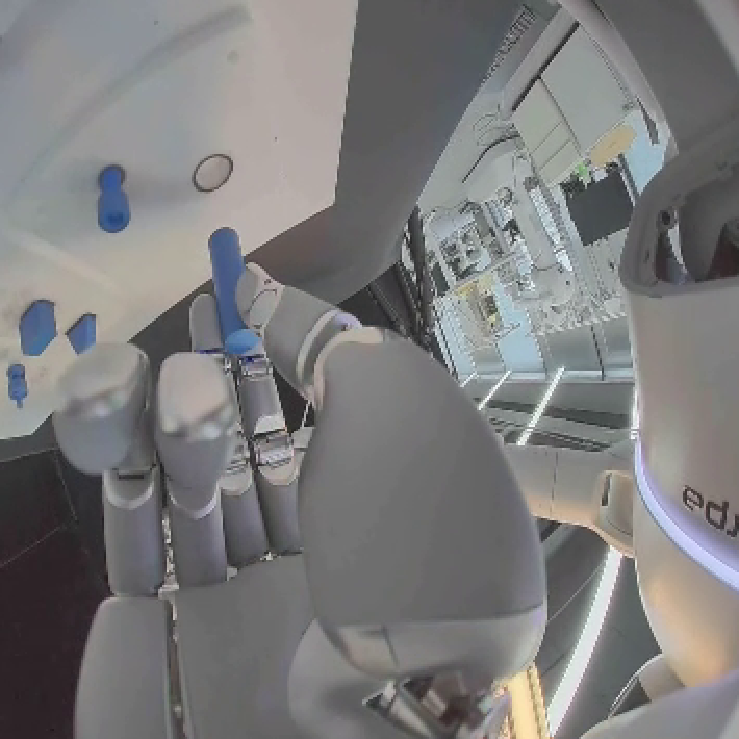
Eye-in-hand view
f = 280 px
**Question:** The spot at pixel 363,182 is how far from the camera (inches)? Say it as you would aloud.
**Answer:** Nine inches.

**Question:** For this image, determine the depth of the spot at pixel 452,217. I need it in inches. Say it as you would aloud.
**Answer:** One hundred twenty-four inches.

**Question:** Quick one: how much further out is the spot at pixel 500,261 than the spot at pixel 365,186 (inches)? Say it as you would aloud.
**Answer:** One hundred twelve inches.

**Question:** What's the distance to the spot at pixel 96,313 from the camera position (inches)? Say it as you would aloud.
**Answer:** Five inches.

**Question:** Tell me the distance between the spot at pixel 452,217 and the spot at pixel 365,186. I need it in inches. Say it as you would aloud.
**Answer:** One hundred thirty-one inches.

